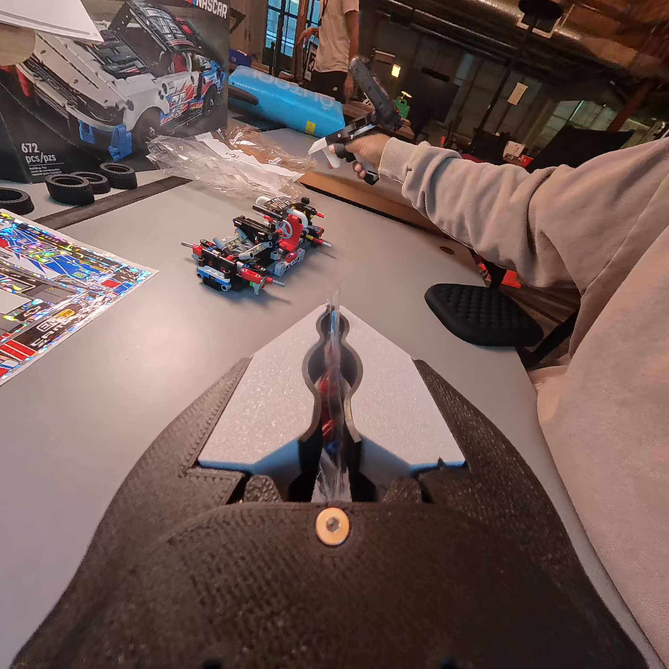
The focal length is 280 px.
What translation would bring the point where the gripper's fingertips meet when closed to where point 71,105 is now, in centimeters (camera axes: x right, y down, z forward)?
(-33.8, -28.0, 20.8)

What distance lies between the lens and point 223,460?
0.065 m

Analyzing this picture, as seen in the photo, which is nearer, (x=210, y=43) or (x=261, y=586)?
(x=261, y=586)

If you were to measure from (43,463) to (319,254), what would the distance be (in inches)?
14.69

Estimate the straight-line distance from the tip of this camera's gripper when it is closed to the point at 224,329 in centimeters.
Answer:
16.3

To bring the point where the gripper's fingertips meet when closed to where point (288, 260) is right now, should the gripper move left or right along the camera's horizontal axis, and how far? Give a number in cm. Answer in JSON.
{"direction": "left", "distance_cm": 6.1}

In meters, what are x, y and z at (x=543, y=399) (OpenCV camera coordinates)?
(0.235, 0.073, 0.316)

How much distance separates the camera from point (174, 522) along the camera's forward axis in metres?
0.054

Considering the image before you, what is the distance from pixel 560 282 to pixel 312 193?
51.1 centimetres

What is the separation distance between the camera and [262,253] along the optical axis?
1.163ft

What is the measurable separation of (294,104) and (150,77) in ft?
2.063

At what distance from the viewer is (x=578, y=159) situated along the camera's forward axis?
0.985 metres

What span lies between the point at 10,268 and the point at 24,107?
0.232 meters

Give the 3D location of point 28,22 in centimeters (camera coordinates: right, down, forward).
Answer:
(-24.3, -24.8, 22.3)

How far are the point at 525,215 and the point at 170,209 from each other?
1.711 ft

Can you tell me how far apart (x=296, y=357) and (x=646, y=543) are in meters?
0.276

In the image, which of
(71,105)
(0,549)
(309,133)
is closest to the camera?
(0,549)

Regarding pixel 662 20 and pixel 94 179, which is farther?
pixel 662 20

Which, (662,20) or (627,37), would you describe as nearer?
(662,20)

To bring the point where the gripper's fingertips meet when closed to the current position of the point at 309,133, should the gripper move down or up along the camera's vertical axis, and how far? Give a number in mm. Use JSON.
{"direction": "up", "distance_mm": 700}

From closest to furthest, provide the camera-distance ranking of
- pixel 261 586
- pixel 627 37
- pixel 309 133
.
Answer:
pixel 261 586 → pixel 309 133 → pixel 627 37

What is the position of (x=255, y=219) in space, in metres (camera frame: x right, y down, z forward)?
(-0.132, -0.192, 0.469)

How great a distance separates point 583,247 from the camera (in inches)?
13.66

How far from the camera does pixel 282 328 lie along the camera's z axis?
298 mm

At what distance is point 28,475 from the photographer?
0.155 m

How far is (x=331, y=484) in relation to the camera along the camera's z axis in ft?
0.407

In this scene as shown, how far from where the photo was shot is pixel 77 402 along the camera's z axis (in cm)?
18.9
